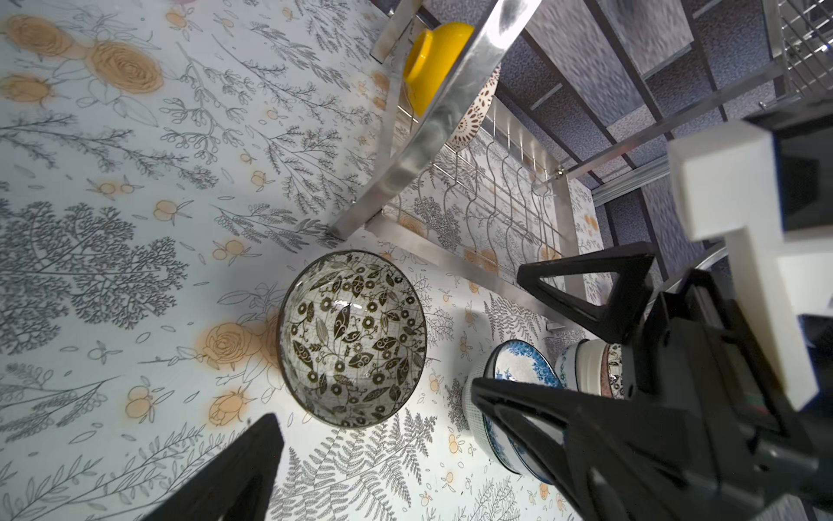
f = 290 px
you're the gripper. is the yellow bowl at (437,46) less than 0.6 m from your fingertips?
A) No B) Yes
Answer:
B) Yes
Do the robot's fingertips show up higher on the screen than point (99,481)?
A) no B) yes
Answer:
B) yes
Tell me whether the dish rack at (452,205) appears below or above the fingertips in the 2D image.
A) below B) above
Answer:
B) above
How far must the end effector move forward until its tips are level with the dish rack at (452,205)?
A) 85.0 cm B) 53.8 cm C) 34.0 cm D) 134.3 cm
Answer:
C) 34.0 cm
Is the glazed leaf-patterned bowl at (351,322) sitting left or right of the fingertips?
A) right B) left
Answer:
B) left
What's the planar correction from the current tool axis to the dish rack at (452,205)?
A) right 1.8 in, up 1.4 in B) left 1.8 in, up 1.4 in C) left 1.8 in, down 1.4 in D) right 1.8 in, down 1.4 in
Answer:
D) right 1.8 in, down 1.4 in
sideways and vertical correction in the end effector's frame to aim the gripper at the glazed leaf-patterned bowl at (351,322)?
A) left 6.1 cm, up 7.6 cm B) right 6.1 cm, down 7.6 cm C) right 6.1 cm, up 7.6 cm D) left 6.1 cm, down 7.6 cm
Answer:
D) left 6.1 cm, down 7.6 cm
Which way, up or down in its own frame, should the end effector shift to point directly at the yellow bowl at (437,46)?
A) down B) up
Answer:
B) up
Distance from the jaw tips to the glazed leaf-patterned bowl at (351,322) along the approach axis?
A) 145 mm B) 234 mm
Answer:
A) 145 mm
